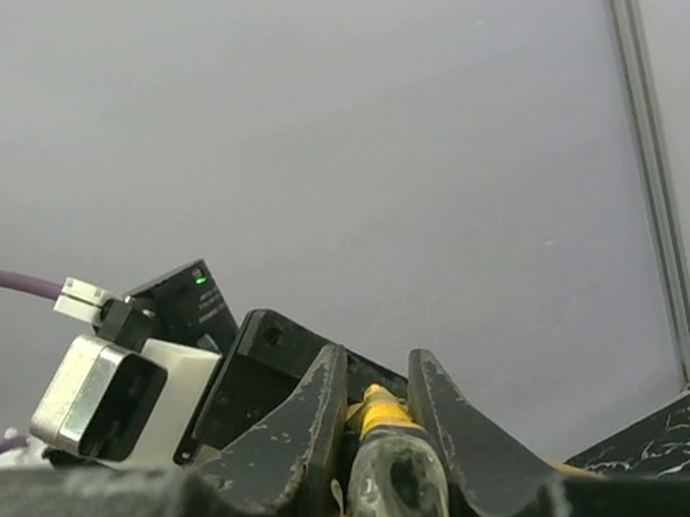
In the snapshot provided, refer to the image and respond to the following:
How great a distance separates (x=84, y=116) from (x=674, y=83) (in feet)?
2.401

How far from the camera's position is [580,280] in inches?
35.65

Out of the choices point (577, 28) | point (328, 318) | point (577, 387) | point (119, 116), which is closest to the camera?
point (119, 116)

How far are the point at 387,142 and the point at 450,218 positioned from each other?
128 mm

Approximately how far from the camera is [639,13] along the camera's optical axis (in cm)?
85.4

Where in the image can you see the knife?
(389,479)

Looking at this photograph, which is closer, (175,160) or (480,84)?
(175,160)

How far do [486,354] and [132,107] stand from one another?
0.537 meters

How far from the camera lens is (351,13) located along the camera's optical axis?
0.769 m

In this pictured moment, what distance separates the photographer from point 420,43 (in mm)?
798

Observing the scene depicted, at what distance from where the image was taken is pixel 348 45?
771 millimetres

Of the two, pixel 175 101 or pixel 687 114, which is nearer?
pixel 175 101

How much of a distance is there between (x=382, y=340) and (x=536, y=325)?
23.1 cm

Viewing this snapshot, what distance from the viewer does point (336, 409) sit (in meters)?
0.106

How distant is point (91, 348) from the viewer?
0.246 metres

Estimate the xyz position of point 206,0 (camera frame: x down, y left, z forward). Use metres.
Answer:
(-0.280, 0.150, 0.720)

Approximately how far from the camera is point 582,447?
2.855 ft

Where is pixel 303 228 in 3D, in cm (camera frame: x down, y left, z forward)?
(-3.6, 4.8, 77.7)
